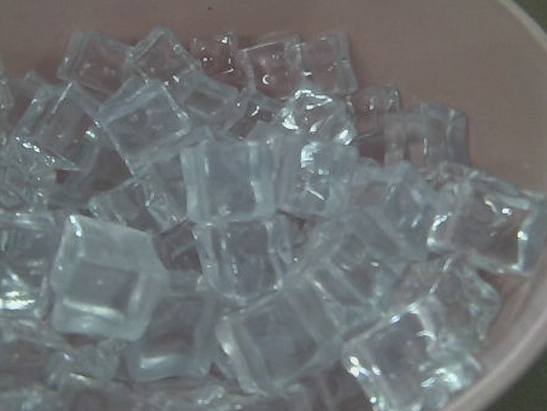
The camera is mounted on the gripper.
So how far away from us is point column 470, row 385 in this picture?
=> 105 mm
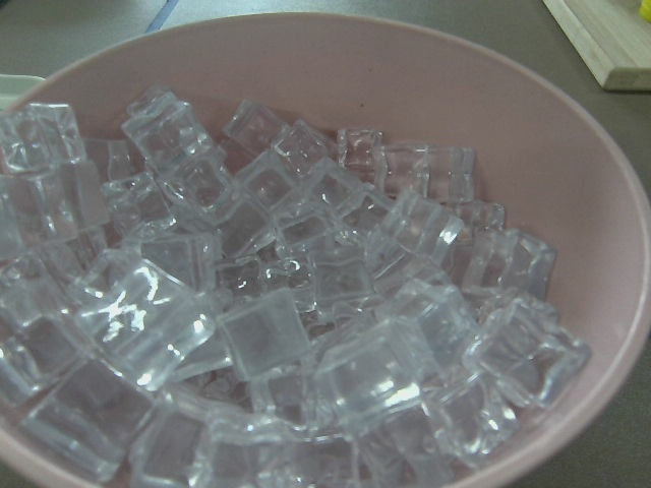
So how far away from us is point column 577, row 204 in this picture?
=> 154 mm
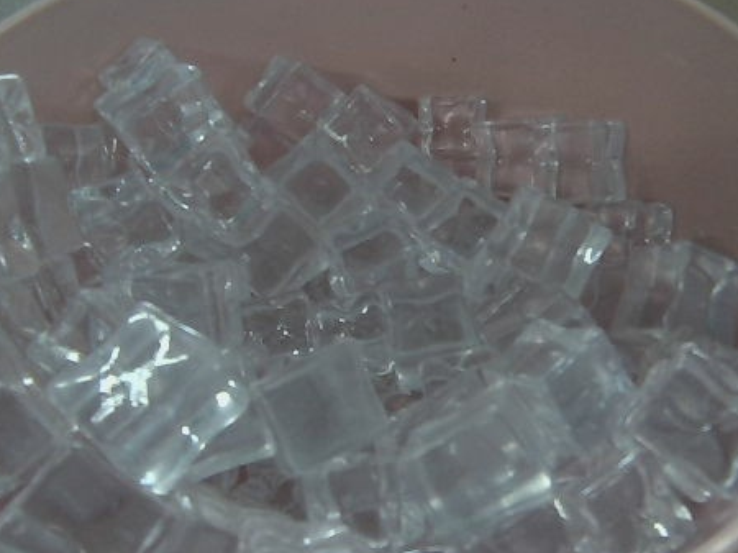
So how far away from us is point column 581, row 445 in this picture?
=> 142 mm
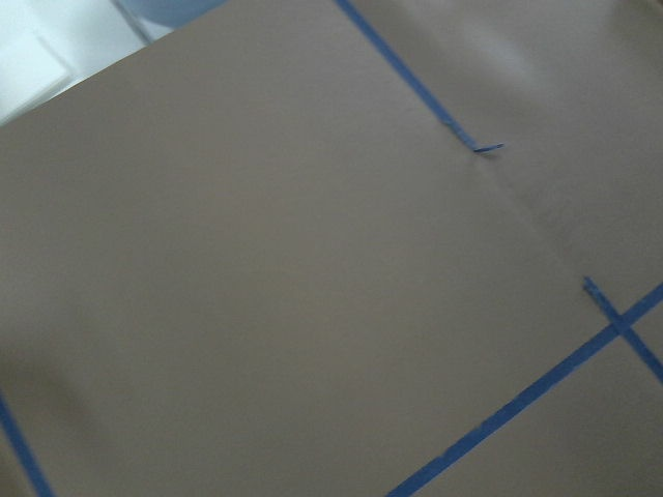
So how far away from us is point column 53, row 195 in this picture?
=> 349 mm
